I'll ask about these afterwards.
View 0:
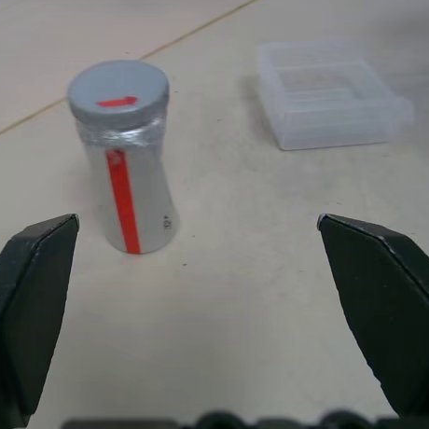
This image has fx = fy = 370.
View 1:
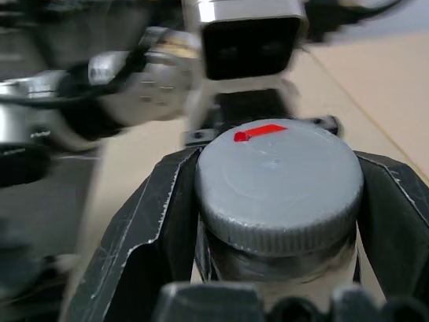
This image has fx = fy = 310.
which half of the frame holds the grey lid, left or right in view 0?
left
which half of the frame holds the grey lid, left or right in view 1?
right
